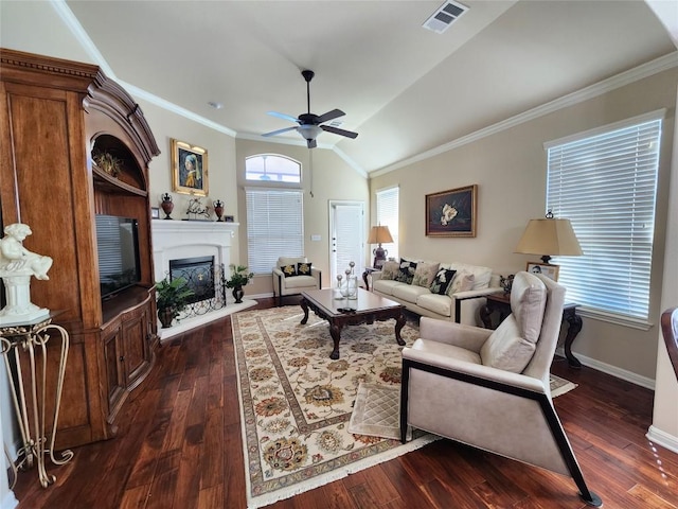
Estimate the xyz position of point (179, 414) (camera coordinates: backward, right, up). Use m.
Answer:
(-2.18, -1.20, -1.20)

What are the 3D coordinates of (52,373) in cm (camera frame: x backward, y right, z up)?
(-177, -175, -73)

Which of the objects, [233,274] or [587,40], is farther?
[233,274]

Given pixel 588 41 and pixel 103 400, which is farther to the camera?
pixel 588 41

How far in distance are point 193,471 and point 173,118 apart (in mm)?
4616

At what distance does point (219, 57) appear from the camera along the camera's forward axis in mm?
3180

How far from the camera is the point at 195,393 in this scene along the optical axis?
2453mm

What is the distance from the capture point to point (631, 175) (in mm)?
2578

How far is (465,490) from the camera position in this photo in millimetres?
1529

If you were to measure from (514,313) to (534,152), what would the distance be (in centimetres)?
248

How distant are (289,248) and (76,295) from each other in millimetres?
4483

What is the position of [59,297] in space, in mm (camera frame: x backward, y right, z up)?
(-1766, -1699, -261)

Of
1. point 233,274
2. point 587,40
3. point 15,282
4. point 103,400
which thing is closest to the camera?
point 15,282

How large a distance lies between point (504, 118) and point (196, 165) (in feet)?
15.1

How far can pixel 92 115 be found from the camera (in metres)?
1.89

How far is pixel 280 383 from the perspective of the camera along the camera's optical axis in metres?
2.60

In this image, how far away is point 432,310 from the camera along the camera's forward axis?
377cm

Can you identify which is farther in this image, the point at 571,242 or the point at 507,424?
the point at 571,242

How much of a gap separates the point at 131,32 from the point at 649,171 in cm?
486

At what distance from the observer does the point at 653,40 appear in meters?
2.26

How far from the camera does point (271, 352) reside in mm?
3250

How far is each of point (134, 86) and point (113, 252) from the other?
8.14 ft

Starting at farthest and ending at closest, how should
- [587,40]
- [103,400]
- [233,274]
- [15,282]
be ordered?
[233,274]
[587,40]
[103,400]
[15,282]
